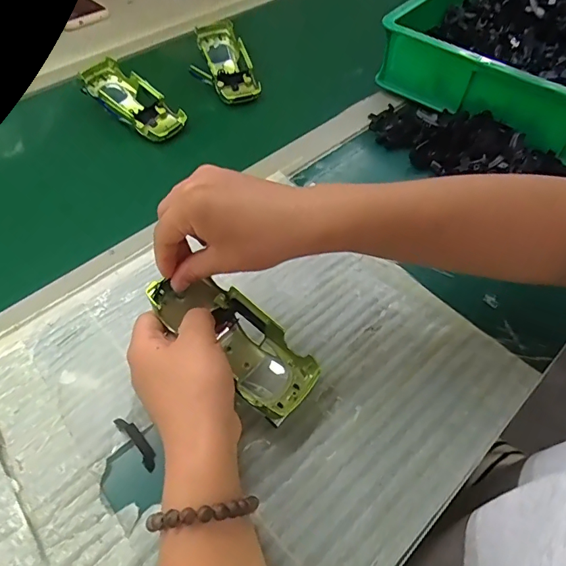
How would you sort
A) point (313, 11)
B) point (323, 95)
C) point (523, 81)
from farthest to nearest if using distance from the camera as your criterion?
point (323, 95), point (313, 11), point (523, 81)

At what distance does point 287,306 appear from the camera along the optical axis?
38.6 centimetres

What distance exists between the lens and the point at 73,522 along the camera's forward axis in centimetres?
27.7

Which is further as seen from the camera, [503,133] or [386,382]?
[503,133]

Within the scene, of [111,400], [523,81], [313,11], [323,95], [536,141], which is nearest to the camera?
[111,400]

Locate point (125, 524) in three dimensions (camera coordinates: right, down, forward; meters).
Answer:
(-0.098, 0.150, 0.274)

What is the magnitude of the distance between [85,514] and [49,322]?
0.155 meters

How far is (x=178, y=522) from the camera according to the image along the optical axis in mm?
217

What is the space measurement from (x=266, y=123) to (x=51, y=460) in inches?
64.76

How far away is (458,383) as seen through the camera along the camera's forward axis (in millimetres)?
338

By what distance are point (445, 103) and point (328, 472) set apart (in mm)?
446

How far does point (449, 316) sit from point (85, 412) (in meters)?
0.296

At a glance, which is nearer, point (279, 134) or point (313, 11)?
point (313, 11)

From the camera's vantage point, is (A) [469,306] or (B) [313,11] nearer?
(A) [469,306]

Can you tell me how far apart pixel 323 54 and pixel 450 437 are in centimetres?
143.0

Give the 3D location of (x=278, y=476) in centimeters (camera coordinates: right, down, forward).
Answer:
(-0.3, 13.0, 29.9)

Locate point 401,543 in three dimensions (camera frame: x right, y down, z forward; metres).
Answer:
(0.074, 0.163, 0.277)

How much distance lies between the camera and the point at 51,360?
34.1 centimetres

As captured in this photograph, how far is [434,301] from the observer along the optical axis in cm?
38.3

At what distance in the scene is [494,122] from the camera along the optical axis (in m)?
0.500

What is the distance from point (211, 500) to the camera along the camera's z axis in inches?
8.94

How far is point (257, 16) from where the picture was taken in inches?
55.78

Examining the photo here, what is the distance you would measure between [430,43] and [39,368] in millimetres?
497
